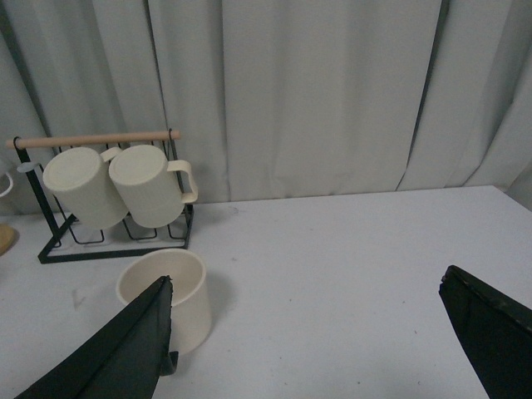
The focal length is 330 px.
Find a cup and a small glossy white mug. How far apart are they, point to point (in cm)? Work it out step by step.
Cup: at (76, 176), depth: about 41.5 cm
Small glossy white mug: at (141, 172), depth: about 42.3 cm
Difference in the image plane: about 8.0 cm
Depth difference = 42.3 - 41.5 = 0.8 cm
Straight-line distance = sqrt(difference in the image plane^2 + depth difference^2) = sqrt(8.0^2 + 0.8^2) = 8.0 cm
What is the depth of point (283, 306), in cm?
42.4
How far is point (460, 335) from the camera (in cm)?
9.1
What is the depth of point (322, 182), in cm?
64.2
